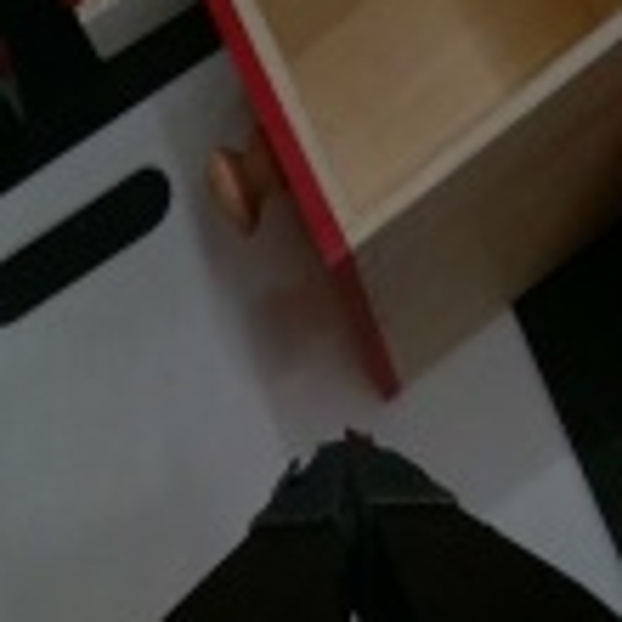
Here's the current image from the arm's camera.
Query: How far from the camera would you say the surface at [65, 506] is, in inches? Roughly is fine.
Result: 12 inches
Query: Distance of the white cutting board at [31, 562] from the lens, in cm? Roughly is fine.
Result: 31 centimetres
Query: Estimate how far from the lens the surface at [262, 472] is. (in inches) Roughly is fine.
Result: 12 inches
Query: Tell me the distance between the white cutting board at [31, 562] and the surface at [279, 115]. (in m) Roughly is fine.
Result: 0.16 metres
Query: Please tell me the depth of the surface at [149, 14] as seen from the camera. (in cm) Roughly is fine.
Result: 36 centimetres
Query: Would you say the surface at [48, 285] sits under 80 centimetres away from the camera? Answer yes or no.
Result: yes
